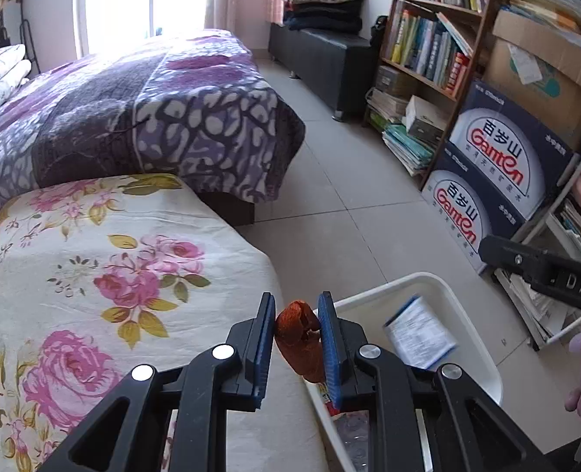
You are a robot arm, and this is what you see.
Pixel (256, 397) has a depth from the camera of seven centimetres.
Relative to the camera, pixel (472, 128) sits at a depth of sixty centimetres.
Comparing pixel (351, 31) and pixel (107, 97), the more distant object is pixel (351, 31).
Along the camera's viewing axis, pixel (405, 97) is ninety-five centimetres out.
Pixel (221, 53) is at a depth of sixty-nine centimetres.
From where the picture was taken, pixel (515, 308) is about fifty-nine centimetres away.
